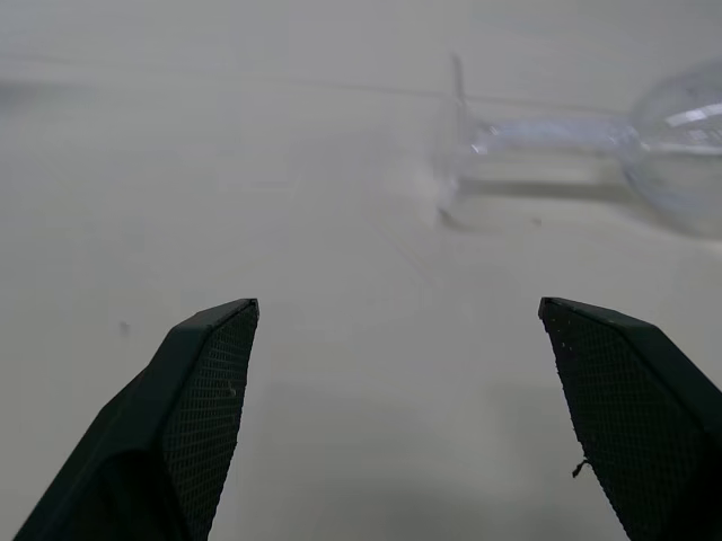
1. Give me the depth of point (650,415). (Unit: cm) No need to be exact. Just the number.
7
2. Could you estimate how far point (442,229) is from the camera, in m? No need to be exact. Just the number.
0.23
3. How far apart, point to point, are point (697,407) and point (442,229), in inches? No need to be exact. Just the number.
7
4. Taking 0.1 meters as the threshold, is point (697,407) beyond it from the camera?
No
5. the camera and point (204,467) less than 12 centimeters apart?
Yes
